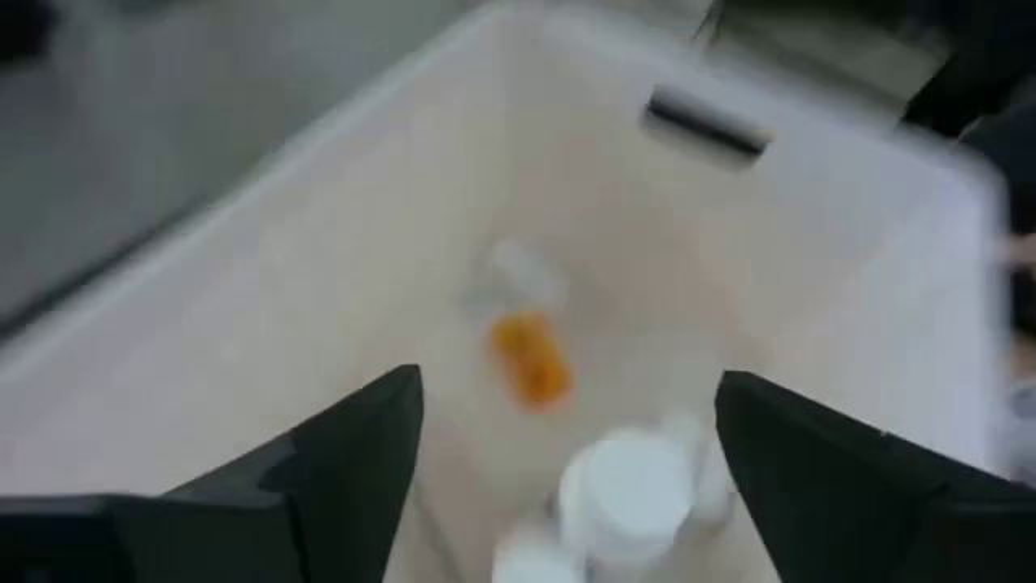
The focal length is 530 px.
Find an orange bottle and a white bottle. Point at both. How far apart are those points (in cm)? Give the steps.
Orange bottle: pixel (531, 357), depth ≈ 39.5 cm
White bottle: pixel (625, 485), depth ≈ 23.7 cm
Gap across the image ≈ 5.6 cm
Depth gap = 39.5 − 23.7 = 15.8 cm
Straight-line distance = √(gap across the image² + depth gap²) = √(5.6² + 15.8²) = 16.8 cm
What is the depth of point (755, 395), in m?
0.090
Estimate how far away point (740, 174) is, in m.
0.346
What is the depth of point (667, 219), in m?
0.399
